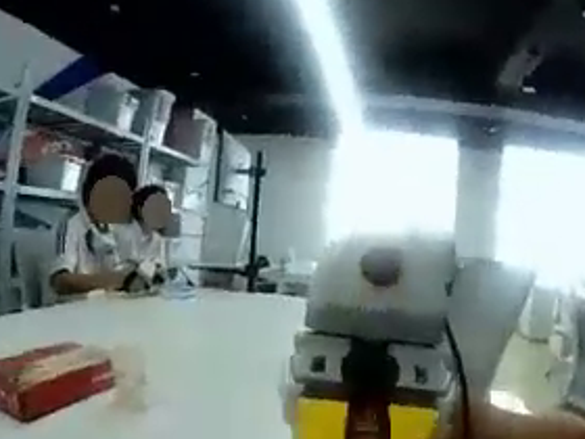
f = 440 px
distance camera the red box near (x=40, y=381)
Roughly is fine.
0.5 metres
Looking at this photo, is point (x=550, y=195) or point (x=372, y=272) farther from where the picture was taken?
Point (x=550, y=195)
Please determine whether point (x=512, y=289) is closer to the camera than point (x=441, y=180).
Yes
From this vantage point, how far off is point (x=101, y=210)? Roughly is fine.
1.7 metres
